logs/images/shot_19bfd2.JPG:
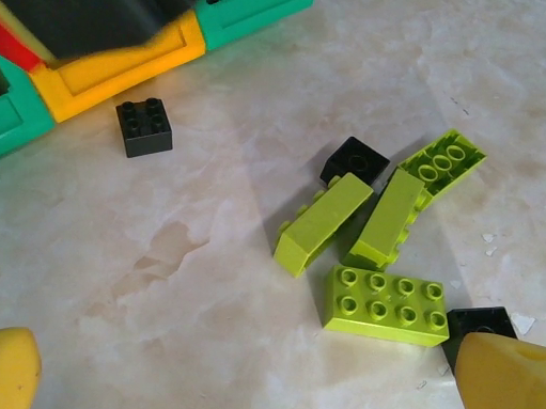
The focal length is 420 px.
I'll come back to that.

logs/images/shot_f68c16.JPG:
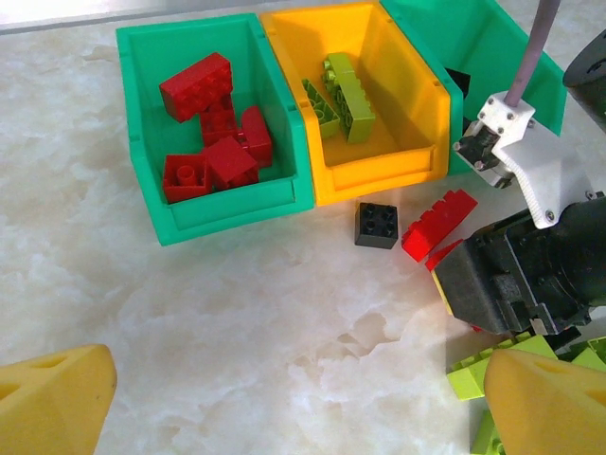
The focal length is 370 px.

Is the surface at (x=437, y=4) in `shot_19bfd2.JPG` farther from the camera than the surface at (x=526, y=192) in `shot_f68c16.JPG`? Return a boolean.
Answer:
True
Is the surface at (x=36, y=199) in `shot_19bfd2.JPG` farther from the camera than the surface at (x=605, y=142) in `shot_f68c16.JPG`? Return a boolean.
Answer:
False
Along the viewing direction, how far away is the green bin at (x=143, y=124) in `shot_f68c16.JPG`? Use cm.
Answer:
26.3
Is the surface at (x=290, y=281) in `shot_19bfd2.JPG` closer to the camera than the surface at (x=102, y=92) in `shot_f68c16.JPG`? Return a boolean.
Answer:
True
